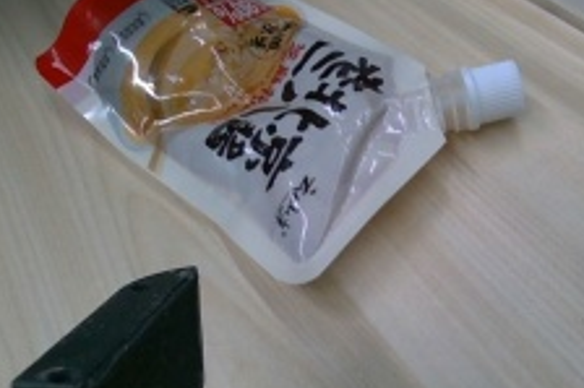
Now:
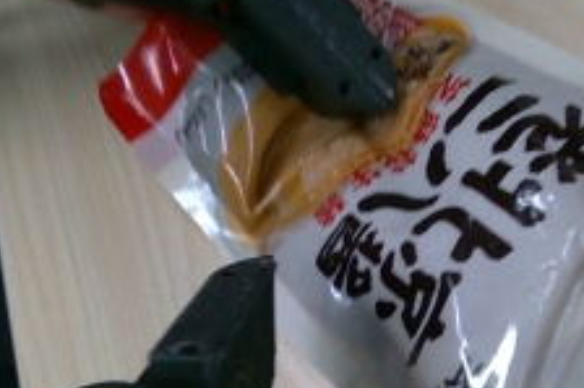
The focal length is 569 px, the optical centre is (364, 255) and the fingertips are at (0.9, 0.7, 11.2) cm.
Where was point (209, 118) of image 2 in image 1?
[112, 61]
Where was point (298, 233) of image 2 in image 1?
[188, 128]
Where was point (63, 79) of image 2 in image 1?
out of view
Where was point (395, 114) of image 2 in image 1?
[261, 69]
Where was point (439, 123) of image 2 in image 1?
[288, 71]
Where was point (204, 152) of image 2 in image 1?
[110, 86]
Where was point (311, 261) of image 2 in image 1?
[201, 142]
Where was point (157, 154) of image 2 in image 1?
[76, 93]
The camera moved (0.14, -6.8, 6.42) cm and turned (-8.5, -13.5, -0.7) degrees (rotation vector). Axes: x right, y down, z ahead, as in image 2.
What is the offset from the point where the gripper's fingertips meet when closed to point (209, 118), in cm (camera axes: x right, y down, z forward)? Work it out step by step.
Match in image 1: (112, 61)
Lens distortion: small
With the camera's turn undone = (112, 61) rotated by (8.5, 13.5, 0.7) degrees = (252, -23)
Shift in y = -23 - 118 = -141 px
Pixels from centre = -23 - 255 = -278 px
Depth = (focal length * move down - pixels from centre * move ahead) / shift = (569 * (-6.8) - (-278) * 6.42) / (-141) = (-3869.2 - (-1784.76)) / (-141) = -2084.44 / (-141) = 14.8 cm
Right of the camera = (x - centre x) * depth / focal length = (209 - 364) * 14.8 / 569 = -4.0 cm
Down from the camera = (y - centre y) * depth / focal length = (118 - 255) * 14.8 / 569 = -3.6 cm
From the fingertips = (right, down, depth) - fingertips = (-4.0, -3.6, 14.8) - (0.9, 0.7, 11.2) = (-4.9, -4.3, 3.6) cm
Between the fingers? no
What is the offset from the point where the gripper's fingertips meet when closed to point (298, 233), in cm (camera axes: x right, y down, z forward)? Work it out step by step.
Match in image 1: (188, 128)
Lens distortion: small
With the camera's turn undone = (188, 128) rotated by (8.5, 13.5, 0.7) degrees = (325, 42)
Shift in y = 42 - 233 = -191 px
Pixels from centre = 42 - 255 = -213 px
Depth = (focal length * move down - pixels from centre * move ahead) / shift = (569 * (-6.8) - (-213) * 6.42) / (-191) = (-3869.2 - (-1367.46)) / (-191) = -2501.74 / (-191) = 13.1 cm
Right of the camera = (x - centre x) * depth / focal length = (298 - 364) * 13.1 / 569 = -1.5 cm
Down from the camera = (y - centre y) * depth / focal length = (233 - 255) * 13.1 / 569 = -0.5 cm
From the fingertips = (right, down, depth) - fingertips = (-1.5, -0.5, 13.1) - (0.9, 0.7, 11.2) = (-2.4, -1.2, 1.9) cm
Between the fingers? no
